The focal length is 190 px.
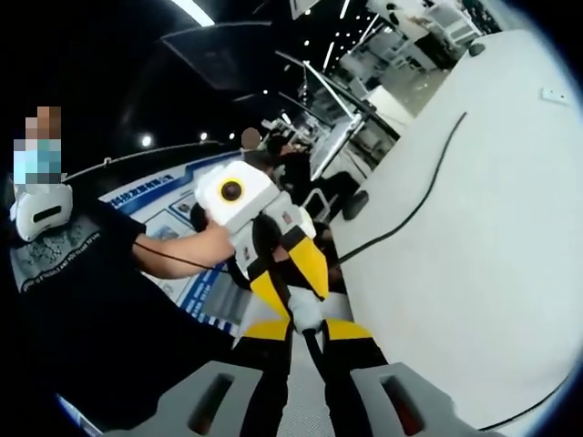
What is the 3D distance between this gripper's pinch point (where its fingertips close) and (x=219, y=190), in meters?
0.138

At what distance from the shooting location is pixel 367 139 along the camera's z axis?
7.778 feet

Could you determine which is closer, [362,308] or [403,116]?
[362,308]

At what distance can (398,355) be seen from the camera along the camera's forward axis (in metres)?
0.180

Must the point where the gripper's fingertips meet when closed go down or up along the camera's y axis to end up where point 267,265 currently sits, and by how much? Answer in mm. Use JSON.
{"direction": "up", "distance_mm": 26}

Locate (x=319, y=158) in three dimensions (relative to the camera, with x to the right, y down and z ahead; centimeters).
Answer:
(7.2, -25.2, 69.3)

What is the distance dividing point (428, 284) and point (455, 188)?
169 mm

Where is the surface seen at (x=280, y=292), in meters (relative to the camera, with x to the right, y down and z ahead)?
(-0.016, 0.053, 0.146)

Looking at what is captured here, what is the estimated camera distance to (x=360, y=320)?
0.280 metres

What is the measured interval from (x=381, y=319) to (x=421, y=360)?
0.101 meters

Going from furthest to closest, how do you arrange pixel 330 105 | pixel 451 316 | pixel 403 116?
1. pixel 403 116
2. pixel 330 105
3. pixel 451 316

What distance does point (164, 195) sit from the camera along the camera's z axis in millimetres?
1772

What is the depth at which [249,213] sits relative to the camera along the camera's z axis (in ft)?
0.658

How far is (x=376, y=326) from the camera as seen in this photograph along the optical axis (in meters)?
0.245

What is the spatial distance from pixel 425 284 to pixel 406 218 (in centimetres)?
14.6

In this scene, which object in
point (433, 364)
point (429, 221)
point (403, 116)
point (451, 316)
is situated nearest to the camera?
point (433, 364)

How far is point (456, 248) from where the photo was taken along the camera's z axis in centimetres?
19.6

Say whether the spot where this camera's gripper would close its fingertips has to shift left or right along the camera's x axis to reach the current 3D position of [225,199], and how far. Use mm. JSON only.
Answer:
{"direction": "left", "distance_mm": 79}

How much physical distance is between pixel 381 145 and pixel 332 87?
84.25 inches

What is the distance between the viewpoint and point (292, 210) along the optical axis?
0.647 ft

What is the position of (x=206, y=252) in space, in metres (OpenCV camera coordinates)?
(-0.193, 0.055, 0.360)

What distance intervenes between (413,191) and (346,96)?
45.5 centimetres

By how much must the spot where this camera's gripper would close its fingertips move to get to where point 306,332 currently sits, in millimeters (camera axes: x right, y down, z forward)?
(0, 3, -21)

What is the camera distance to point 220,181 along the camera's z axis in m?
0.175

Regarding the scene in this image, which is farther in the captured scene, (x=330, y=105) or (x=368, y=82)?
(x=368, y=82)

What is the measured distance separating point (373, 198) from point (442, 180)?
0.219 m
